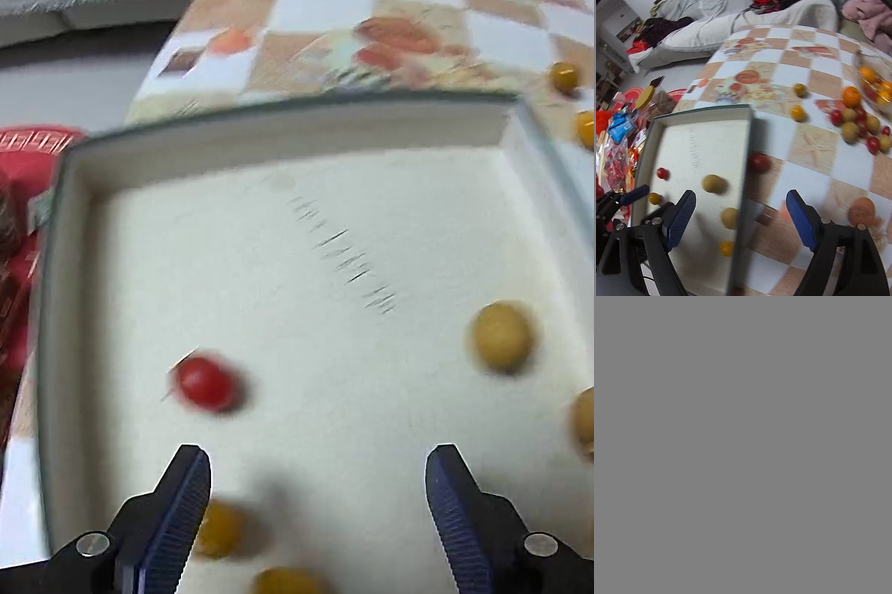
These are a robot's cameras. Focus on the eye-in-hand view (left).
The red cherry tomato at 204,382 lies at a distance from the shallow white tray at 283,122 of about eleven centimetres.
